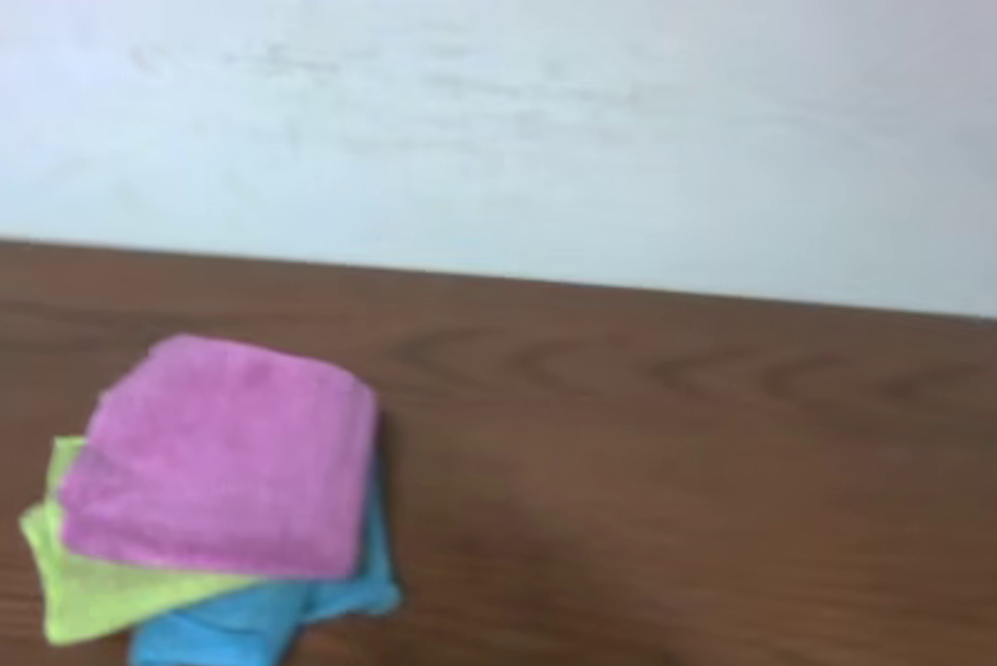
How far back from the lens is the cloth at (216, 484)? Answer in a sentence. The camera sees the cloth at (216, 484) at a depth of 16.5 in.
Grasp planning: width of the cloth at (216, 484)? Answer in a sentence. For the cloth at (216, 484), the width is 5.8 in.
